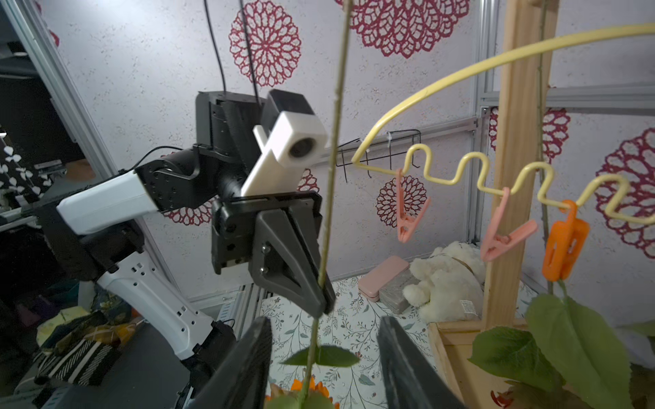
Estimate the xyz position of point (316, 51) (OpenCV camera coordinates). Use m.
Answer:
(-0.022, -0.347, 0.572)

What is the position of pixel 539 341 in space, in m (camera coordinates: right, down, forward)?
(0.192, 0.118, 0.204)

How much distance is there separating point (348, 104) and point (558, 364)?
0.586 metres

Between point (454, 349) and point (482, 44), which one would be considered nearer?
point (454, 349)

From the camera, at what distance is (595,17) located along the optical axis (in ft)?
1.286

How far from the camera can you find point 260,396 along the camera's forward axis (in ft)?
0.260

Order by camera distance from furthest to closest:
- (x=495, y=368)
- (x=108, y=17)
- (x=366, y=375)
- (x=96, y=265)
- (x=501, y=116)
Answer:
1. (x=108, y=17)
2. (x=366, y=375)
3. (x=96, y=265)
4. (x=501, y=116)
5. (x=495, y=368)

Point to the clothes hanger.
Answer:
(442, 84)

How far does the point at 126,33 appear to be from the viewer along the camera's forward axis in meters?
0.519

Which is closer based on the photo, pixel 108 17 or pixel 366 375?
pixel 366 375

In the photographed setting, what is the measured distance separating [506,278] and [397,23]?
22.87 inches

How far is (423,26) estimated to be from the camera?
0.580 m

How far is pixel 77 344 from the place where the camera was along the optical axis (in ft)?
1.833

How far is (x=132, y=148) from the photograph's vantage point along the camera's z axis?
1.979ft

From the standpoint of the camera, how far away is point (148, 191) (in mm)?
260

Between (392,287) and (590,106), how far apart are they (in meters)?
0.510

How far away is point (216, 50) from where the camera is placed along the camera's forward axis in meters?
0.547

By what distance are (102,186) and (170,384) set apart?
0.485 metres
